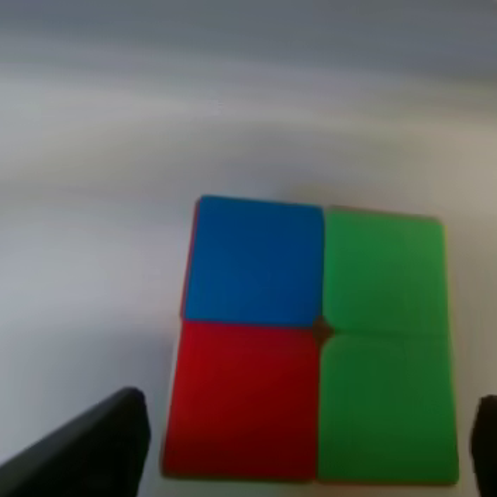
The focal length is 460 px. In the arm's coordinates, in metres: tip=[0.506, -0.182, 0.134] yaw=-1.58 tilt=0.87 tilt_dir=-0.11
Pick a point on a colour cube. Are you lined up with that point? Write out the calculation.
Colour cube: at (317, 338)
Going straight down, the gripper lands at: (311, 399)
Offset right in the image ≈ -0.001 m
Offset up in the image ≈ 0.010 m
Image right, in the arm's axes = (cos(yaw), sin(yaw)) = (cos(-1.58), sin(-1.58)) = (-0.009, -1.000)
Image up, in the arm's axes = (-sin(yaw), cos(yaw)) = (1.000, -0.009)
Move = offset right × image right + offset up × image up = -0.001 × (-0.009, -1.000) + 0.010 × (1.000, -0.009) = (0.010, 0.001) m
New position = tip + move = (0.506, -0.182) + (0.010, 0.001) = (0.516, -0.181) m
Distance to move = √(0.010² + 0.001²) = 0.010 m
Lined up (within 0.02 m)? 0.010 < 0.02, so yes
